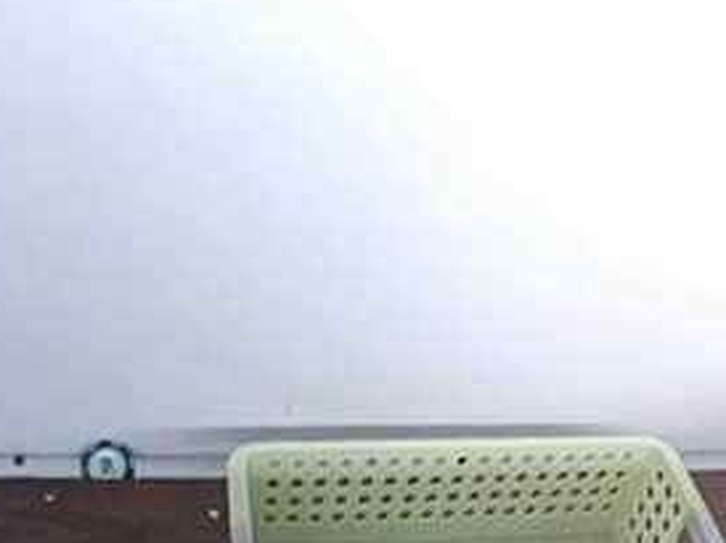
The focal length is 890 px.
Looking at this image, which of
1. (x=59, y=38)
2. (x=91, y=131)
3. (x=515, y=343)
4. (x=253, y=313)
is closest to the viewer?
(x=59, y=38)

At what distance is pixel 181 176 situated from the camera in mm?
518

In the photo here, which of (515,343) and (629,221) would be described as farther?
(515,343)

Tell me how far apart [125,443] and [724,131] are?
469 mm

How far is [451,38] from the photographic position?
49.9 centimetres

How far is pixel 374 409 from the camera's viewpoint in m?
0.64

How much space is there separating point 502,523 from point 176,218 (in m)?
0.29

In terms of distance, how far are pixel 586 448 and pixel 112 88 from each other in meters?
0.37

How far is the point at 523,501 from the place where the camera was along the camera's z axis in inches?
22.74

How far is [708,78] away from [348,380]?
0.32m

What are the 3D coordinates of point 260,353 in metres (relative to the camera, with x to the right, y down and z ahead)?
(-0.069, 0.055, 0.595)

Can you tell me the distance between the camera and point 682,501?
0.53 m

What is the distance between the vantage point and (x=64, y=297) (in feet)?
1.80

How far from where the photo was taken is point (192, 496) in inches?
23.04

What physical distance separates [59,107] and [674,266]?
1.369 ft

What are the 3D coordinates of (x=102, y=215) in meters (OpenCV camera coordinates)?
(-0.156, -0.035, 0.522)

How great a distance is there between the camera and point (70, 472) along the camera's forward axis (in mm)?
604

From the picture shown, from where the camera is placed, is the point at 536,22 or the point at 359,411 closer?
the point at 536,22

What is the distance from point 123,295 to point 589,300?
0.32m

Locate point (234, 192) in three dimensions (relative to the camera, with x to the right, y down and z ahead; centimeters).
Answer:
(-7.6, -4.8, 53.0)

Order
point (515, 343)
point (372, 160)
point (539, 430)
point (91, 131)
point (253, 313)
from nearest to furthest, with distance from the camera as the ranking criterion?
point (91, 131) → point (372, 160) → point (253, 313) → point (515, 343) → point (539, 430)

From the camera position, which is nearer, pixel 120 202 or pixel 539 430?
pixel 120 202

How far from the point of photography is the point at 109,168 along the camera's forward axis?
507 millimetres
